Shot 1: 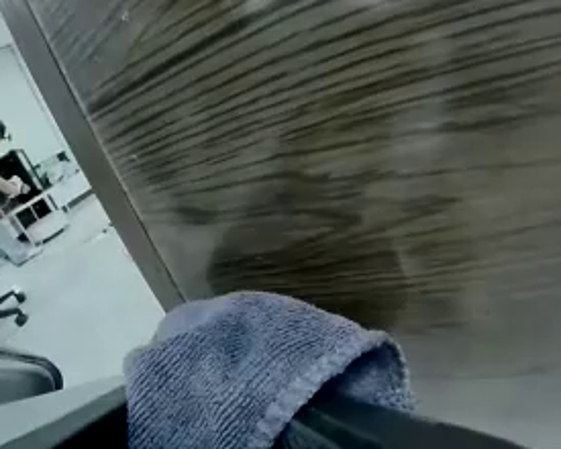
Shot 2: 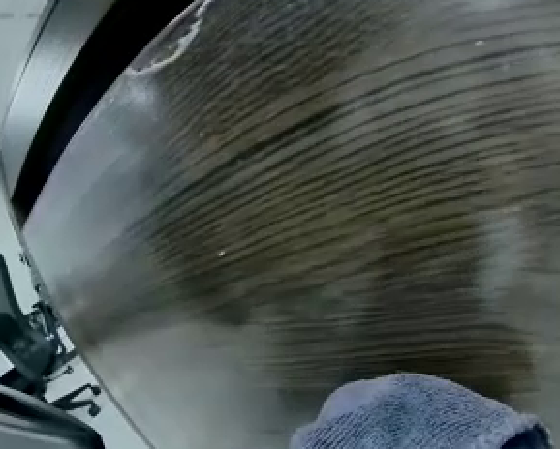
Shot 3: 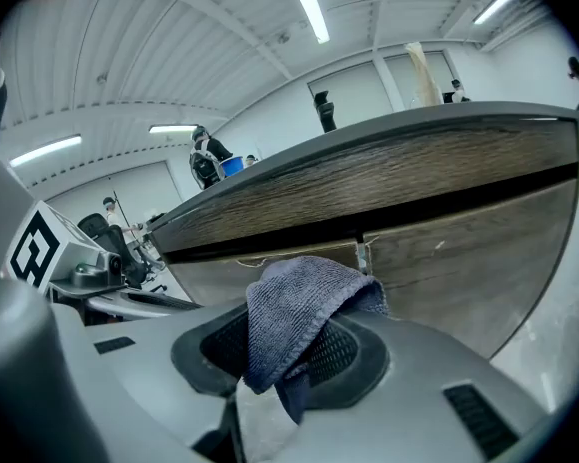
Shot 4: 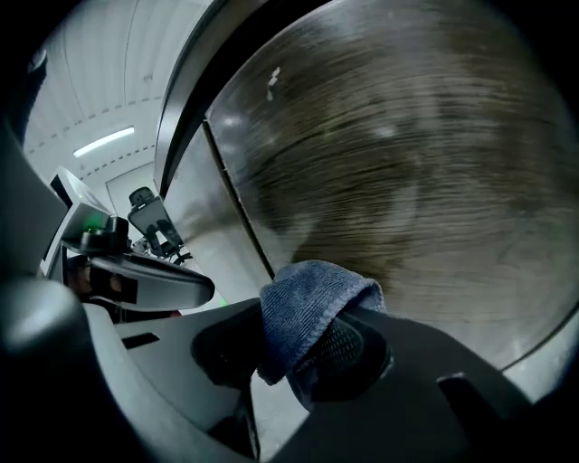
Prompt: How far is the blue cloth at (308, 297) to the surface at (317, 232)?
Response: 3.9 centimeters

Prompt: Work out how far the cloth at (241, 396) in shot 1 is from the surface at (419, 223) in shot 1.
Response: 6.5 centimeters

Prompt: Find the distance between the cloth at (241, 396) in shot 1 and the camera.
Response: 6.7 centimeters

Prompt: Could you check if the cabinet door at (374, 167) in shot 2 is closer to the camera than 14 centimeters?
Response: yes

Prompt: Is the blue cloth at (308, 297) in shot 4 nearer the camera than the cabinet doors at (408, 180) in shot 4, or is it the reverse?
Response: the cabinet doors

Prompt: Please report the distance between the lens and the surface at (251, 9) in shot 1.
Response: 6.8 centimeters

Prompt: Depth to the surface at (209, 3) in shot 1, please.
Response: 6.8 centimeters

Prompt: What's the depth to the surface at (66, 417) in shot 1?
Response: 5.4 centimeters

